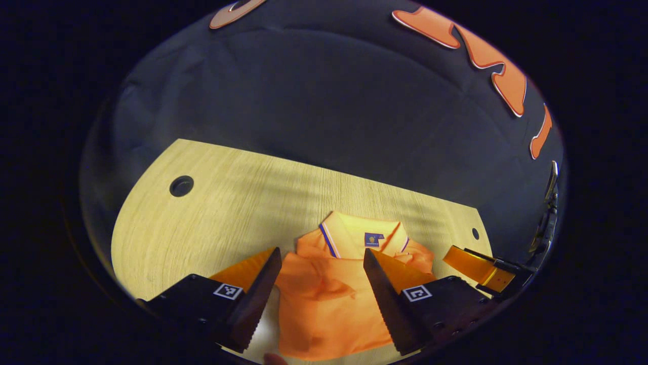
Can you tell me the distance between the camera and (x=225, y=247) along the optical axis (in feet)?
0.647

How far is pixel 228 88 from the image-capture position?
22.3 centimetres

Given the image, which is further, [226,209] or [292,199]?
[292,199]

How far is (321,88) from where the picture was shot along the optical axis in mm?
228

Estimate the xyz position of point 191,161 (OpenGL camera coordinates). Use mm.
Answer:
(-332, 70, -299)

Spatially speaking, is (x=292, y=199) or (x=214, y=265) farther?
(x=292, y=199)

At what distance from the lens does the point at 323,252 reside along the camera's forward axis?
234 mm

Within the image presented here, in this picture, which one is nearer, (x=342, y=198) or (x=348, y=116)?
(x=348, y=116)

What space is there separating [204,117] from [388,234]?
1.655ft

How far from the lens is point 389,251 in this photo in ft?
0.830

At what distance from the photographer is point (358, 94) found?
22.9cm

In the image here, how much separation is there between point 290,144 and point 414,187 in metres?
0.349

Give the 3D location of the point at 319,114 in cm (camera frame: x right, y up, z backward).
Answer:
(-0.9, 14.9, -27.1)

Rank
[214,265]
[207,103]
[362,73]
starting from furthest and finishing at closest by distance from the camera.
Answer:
[207,103] > [362,73] > [214,265]

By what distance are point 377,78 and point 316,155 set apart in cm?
22.4

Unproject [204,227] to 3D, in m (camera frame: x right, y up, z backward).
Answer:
(-0.198, -0.079, -0.207)

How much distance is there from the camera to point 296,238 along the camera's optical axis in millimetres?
247

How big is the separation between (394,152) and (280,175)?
253mm

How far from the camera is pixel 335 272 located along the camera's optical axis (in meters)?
0.212

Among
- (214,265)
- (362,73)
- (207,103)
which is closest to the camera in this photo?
(214,265)

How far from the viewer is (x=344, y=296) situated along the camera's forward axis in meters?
0.184

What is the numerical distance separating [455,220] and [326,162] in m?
0.455

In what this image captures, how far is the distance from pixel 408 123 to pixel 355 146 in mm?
121
